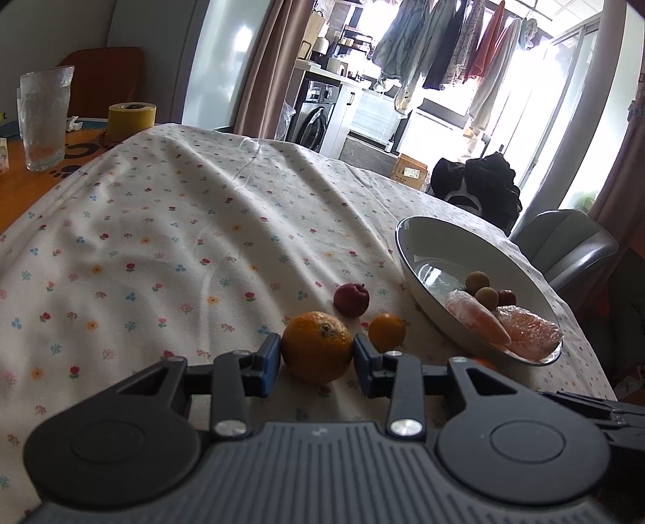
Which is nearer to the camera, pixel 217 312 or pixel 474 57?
pixel 217 312

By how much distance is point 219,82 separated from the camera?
2.841ft

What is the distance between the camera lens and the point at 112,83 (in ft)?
2.152

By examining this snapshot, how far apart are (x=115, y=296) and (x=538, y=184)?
1581 millimetres

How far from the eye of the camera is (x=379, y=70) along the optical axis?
1.818 m

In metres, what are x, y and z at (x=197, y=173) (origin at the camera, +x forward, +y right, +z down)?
(0.298, -0.131, -0.104)

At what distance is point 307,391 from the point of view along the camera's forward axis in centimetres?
15.4

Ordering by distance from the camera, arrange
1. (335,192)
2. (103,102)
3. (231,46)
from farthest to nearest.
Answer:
1. (231,46)
2. (103,102)
3. (335,192)

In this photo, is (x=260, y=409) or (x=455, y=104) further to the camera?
(x=455, y=104)

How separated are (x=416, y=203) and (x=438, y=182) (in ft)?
2.867

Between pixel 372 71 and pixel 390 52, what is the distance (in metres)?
0.678

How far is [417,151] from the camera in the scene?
8.368 ft

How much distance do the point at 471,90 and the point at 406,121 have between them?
0.758 meters

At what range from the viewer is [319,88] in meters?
1.593

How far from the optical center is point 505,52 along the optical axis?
51.67 inches

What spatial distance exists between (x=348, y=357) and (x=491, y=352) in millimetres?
113

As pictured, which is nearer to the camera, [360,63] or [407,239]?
[407,239]

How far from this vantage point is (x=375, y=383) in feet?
0.331

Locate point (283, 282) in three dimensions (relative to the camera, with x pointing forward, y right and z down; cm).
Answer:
(21.6, -2.5, 1.0)

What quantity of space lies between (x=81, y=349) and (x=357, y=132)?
9.632ft

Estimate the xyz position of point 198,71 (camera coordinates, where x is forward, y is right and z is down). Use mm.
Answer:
(743, -376, -623)

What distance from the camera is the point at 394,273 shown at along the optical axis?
26.9 cm

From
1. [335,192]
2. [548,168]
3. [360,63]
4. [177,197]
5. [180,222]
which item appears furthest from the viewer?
[360,63]
